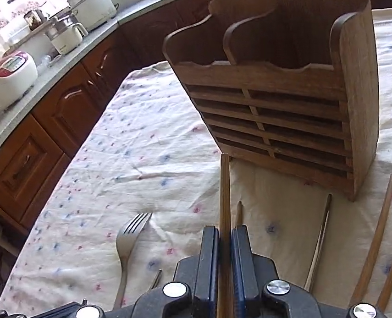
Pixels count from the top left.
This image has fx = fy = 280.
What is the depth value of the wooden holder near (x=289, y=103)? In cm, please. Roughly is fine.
Estimated at 17 cm.
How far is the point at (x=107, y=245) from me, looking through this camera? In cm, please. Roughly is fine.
I'd say 28 cm.
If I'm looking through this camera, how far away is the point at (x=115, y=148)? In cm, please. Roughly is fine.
The depth is 42 cm.
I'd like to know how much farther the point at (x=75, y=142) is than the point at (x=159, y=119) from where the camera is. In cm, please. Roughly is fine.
Something like 73 cm.
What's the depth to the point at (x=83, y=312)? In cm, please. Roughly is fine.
The camera is 7 cm from the point at (x=83, y=312).
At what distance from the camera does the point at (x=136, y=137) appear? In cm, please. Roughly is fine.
The camera is 41 cm from the point at (x=136, y=137).
